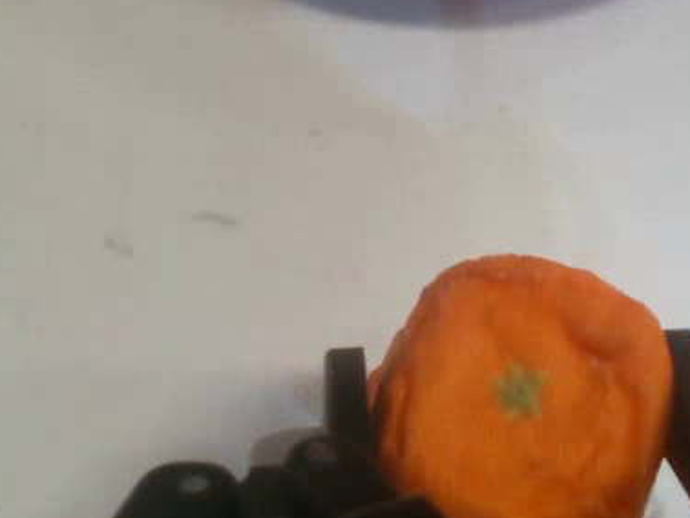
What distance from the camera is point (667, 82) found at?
12.22 inches

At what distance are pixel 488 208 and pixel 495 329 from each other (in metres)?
0.130

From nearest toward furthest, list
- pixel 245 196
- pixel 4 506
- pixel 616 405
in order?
pixel 616 405, pixel 4 506, pixel 245 196

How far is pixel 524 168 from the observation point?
297mm

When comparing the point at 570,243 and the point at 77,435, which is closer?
the point at 77,435

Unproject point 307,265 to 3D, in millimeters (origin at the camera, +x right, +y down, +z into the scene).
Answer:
(-10, 2, 281)

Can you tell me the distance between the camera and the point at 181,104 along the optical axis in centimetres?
28.5

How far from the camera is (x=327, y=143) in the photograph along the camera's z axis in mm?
289

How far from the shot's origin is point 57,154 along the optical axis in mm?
277

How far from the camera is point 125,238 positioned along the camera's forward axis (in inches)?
10.81

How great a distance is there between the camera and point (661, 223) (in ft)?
0.983

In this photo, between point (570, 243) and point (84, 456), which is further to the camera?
point (570, 243)

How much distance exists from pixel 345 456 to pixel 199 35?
0.182 m

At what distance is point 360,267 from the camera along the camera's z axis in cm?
28.3

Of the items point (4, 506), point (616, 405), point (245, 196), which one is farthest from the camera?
point (245, 196)

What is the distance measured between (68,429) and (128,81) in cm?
9.0

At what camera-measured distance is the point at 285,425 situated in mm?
270

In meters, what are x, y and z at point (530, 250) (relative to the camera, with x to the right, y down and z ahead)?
(0.049, -0.002, 0.292)

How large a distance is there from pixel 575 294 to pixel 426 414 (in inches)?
1.21

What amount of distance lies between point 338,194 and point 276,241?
0.069 ft

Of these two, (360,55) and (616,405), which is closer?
(616,405)

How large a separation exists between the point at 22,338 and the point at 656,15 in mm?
194

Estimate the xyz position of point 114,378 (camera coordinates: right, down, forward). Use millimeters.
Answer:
(-56, 29, 266)
